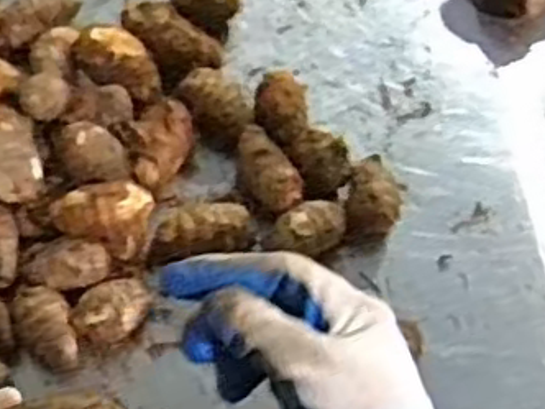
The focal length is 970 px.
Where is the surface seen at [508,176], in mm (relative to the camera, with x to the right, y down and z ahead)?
(177, -20, 746)

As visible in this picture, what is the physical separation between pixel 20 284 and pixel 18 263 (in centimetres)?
1.8

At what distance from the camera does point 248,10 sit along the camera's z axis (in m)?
0.80

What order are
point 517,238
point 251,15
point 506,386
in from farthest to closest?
point 251,15 → point 517,238 → point 506,386

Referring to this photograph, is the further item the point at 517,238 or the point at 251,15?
the point at 251,15

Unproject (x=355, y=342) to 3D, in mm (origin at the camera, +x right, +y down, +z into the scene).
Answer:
(36, 59, 414)

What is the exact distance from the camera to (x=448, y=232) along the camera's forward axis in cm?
72.6

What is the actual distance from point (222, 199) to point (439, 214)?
0.534 feet

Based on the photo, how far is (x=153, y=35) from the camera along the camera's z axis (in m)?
0.73

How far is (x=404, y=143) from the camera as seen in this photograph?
0.76 metres

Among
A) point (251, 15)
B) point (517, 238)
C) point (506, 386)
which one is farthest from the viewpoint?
point (251, 15)

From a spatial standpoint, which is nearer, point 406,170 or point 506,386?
point 506,386

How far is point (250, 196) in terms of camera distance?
2.322 ft

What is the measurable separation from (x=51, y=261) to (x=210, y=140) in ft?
0.53

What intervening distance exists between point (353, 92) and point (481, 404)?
0.868 feet

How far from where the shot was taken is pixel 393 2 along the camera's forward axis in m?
0.82

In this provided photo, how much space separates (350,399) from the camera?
1.302 feet

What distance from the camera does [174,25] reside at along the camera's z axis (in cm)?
72.2

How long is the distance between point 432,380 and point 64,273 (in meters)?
0.26

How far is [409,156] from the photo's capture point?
0.75m

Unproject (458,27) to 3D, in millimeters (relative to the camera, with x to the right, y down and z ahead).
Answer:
(154, -146, 829)

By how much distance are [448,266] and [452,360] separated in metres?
0.08

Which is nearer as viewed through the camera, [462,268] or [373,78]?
[462,268]
